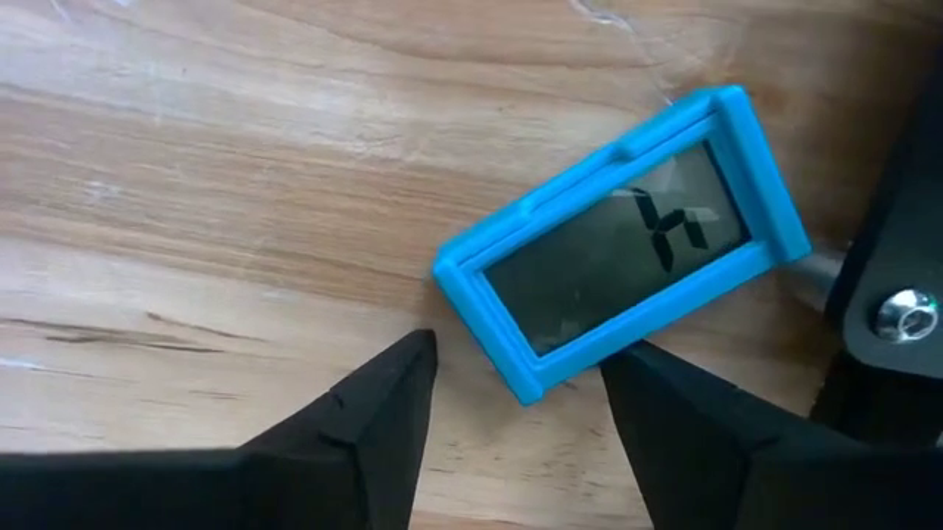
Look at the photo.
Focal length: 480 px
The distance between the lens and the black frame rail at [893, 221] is 7.7 centimeters.
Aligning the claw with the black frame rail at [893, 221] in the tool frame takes 5.7 centimeters to the right and 3.5 centimeters up.
